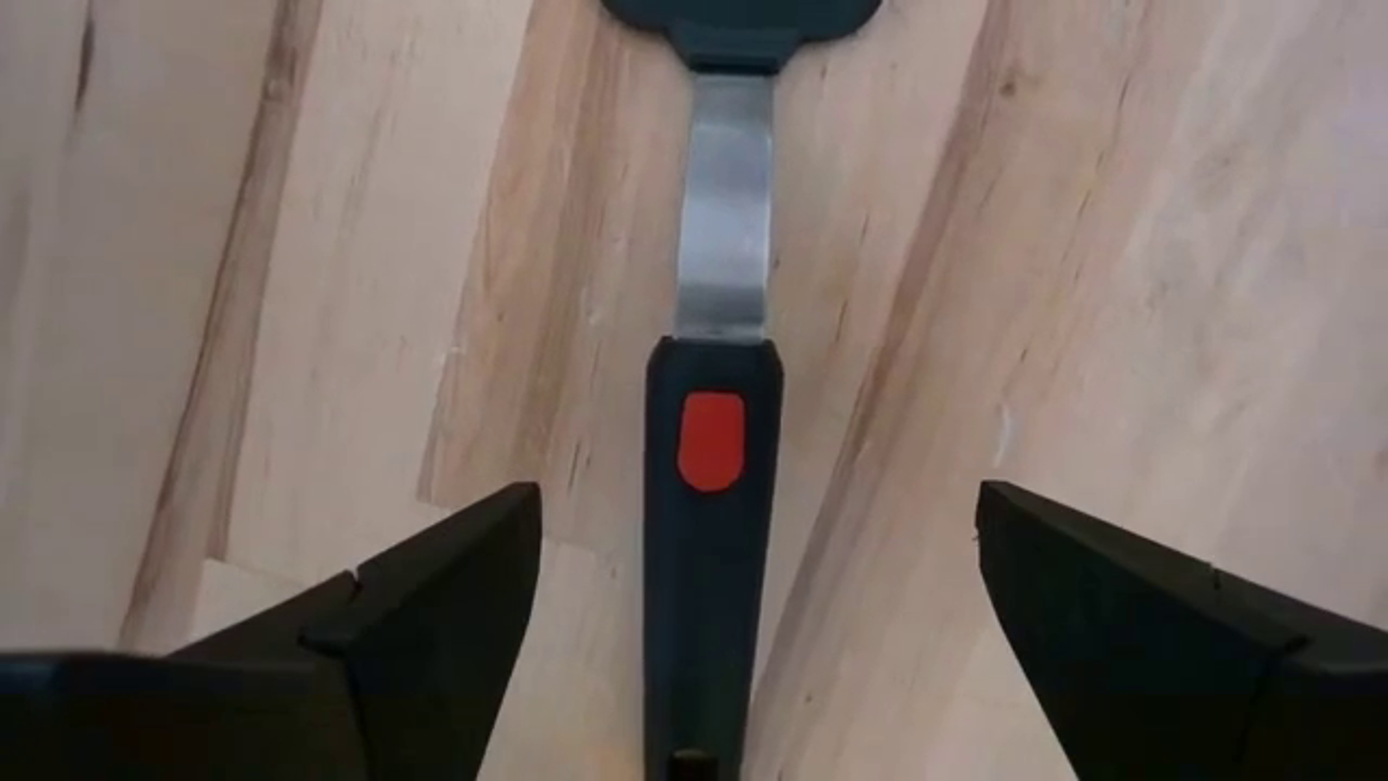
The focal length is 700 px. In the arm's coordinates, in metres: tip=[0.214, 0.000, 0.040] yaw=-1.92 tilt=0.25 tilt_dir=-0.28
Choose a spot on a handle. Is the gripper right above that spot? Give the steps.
Handle: at (716, 380)
Going straight down, the gripper lands at: (756, 484)
Offset right in the image ≈ -0.007 m
Offset up in the image ≈ 0.020 m
Image right, in the arm's axes = (cos(yaw), sin(yaw)) = (cos(-1.92), sin(-1.92)) = (-0.342, -0.940)
Image up, in the arm's axes = (-sin(yaw), cos(yaw)) = (0.940, -0.342)
Move = offset right × image right + offset up × image up = -0.007 × (-0.342, -0.940) + 0.020 × (0.940, -0.342) = (0.021, 0.000) m
Goal = tip + move = (0.214, 0.000) + (0.021, 0.000) = (0.235, 0.000) m
Length of the move = √(0.021² + 0.000²) = 0.021 m
Lined up (within 0.02 m)? 0.021 ≥ 0.02, so no
